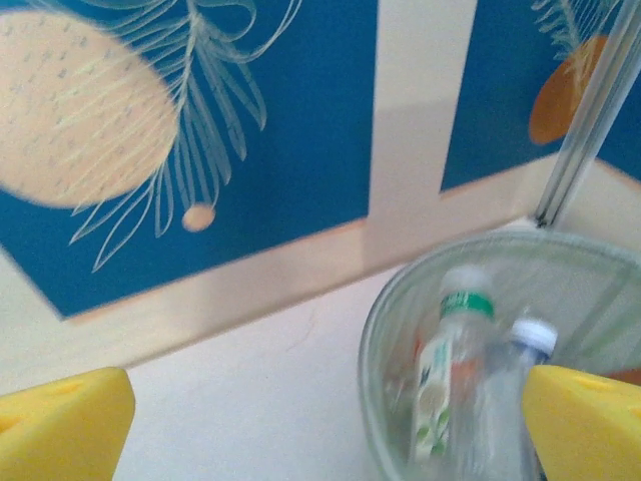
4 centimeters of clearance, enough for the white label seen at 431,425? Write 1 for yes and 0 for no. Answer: 1
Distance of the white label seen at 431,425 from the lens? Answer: 0.230 meters.
